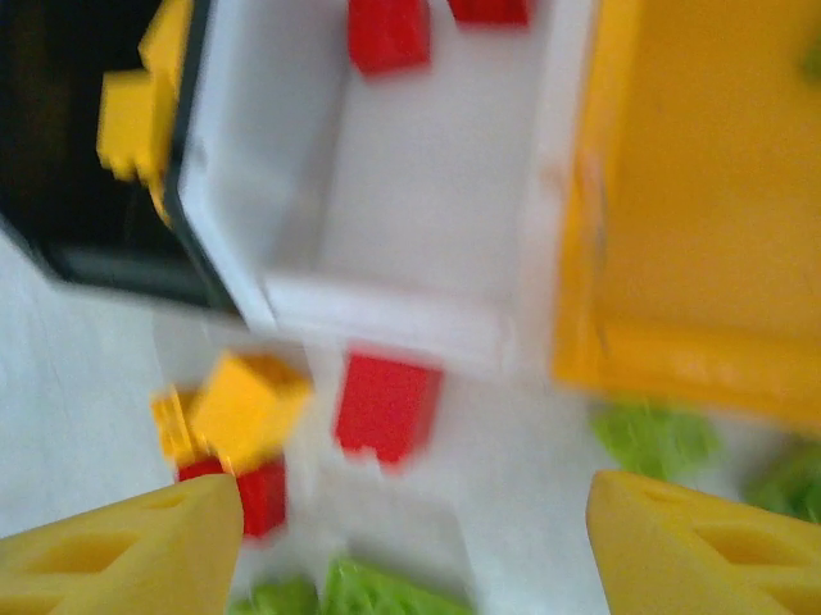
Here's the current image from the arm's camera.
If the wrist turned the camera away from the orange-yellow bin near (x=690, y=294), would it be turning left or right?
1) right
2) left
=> 2
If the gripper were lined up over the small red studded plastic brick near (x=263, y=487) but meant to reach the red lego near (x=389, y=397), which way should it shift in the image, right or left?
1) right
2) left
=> 1
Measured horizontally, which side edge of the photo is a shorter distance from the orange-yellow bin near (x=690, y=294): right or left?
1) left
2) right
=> 2
